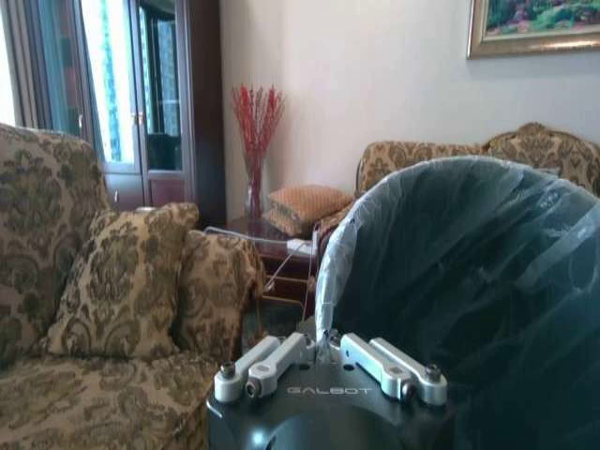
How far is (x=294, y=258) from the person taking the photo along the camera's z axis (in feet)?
5.303

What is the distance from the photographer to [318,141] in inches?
92.34

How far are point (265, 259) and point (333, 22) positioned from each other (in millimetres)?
1437

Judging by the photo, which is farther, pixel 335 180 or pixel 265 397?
pixel 335 180

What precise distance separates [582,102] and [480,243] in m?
2.331

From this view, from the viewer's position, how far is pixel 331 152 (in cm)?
232.6

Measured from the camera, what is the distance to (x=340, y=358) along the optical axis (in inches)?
6.07

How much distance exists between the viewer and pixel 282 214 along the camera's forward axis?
1976mm

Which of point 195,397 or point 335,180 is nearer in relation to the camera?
point 195,397

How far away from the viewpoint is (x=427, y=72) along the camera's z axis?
6.819ft

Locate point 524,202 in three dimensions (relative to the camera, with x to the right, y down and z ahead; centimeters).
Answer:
(16.4, -1.3, 22.5)

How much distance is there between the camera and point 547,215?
0.220 meters

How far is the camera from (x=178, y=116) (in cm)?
221.3

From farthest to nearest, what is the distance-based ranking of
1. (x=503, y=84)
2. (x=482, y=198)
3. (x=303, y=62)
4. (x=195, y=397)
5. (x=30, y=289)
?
(x=303, y=62) → (x=503, y=84) → (x=30, y=289) → (x=195, y=397) → (x=482, y=198)

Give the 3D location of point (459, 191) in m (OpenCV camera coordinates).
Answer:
(0.120, -0.020, 0.234)

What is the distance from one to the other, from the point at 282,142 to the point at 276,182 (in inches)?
9.70

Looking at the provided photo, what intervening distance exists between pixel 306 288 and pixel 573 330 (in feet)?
4.614

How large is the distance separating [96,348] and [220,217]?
5.439 ft

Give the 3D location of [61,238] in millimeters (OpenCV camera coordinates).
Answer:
(-838, 32, 1050)

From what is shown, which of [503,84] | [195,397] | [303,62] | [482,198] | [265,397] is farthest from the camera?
[303,62]

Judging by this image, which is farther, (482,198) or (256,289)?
(256,289)

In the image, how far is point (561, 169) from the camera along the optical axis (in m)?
1.676

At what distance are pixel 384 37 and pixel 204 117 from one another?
1372 mm
